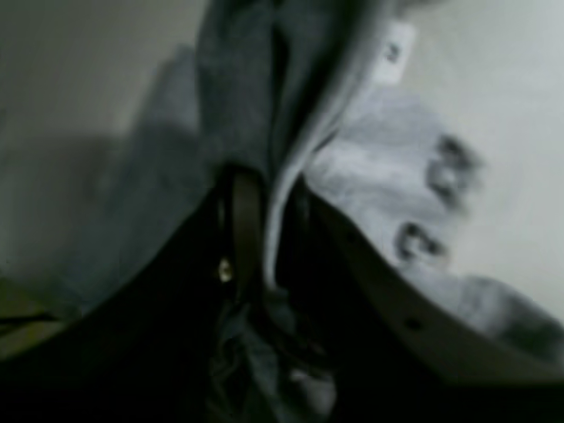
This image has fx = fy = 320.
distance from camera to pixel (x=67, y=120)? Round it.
~27 cm
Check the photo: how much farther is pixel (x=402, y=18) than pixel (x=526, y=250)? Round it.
~4 cm
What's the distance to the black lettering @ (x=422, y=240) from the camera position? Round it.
~19 cm
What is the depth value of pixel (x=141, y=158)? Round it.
~25 cm
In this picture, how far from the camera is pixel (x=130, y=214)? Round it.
~24 cm
